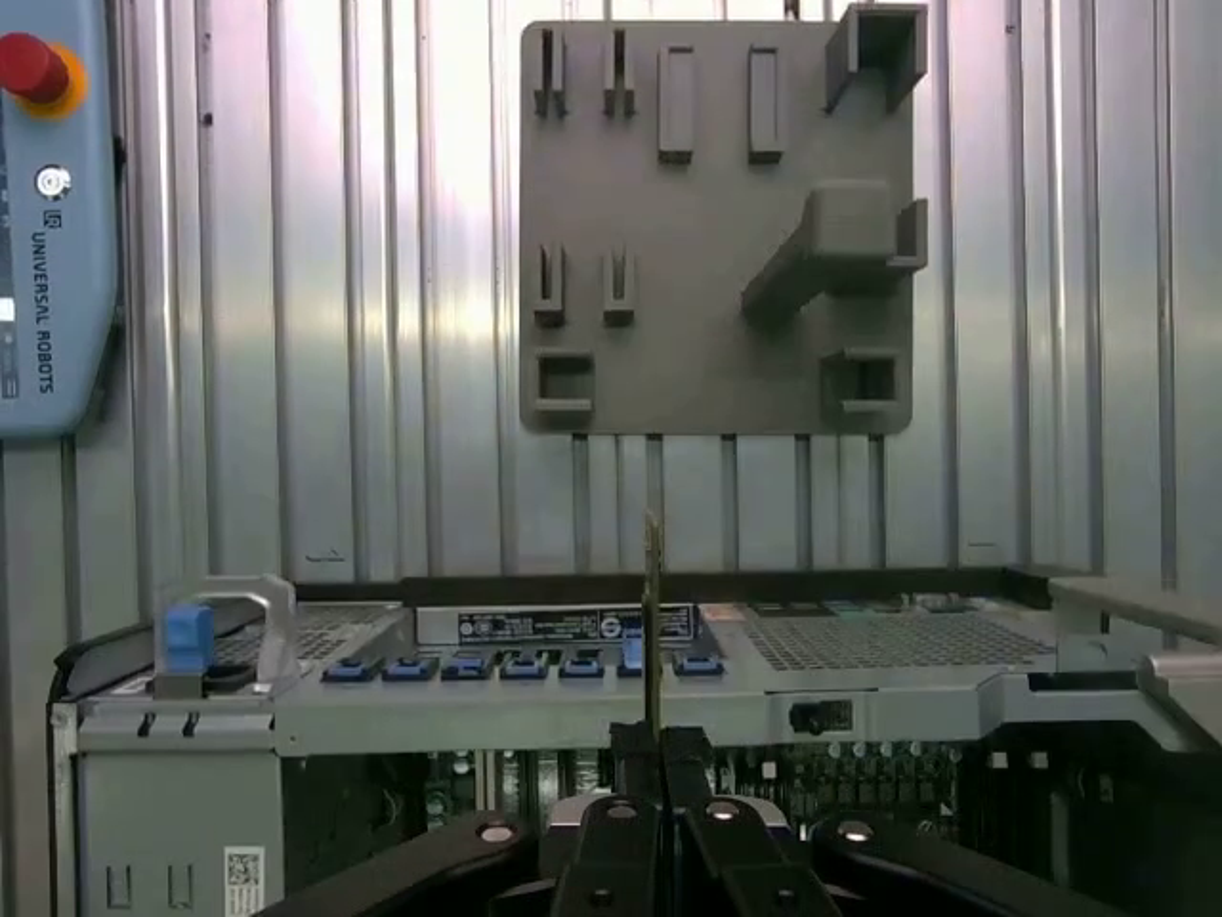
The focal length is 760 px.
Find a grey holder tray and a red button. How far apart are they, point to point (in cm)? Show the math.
Grey holder tray: pixel (722, 228), depth ≈ 39.7 cm
Red button: pixel (31, 67), depth ≈ 35.2 cm
Gap across the image ≈ 33.7 cm
Depth gap = 39.7 - 35.2 = 4.5 cm
Total distance = sqrt(gap across the image^2 + depth gap^2) = sqrt(33.7^2 + 4.5^2) = 34.0 cm
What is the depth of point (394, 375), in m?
0.406
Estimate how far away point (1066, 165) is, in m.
0.405
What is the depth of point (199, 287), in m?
0.405
